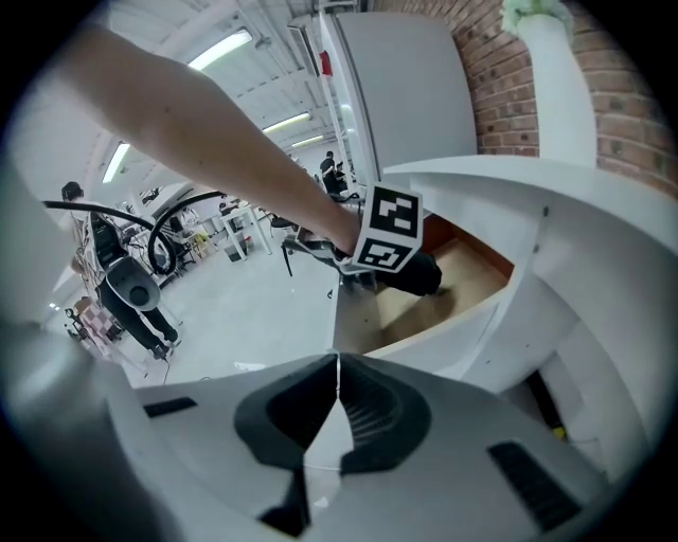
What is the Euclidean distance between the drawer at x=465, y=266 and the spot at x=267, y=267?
198.8 centimetres
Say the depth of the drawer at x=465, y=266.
29.9 centimetres
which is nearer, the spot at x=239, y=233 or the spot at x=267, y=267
the spot at x=267, y=267
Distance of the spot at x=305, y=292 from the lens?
128.3 centimetres
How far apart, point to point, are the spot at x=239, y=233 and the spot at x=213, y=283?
95.9 centimetres
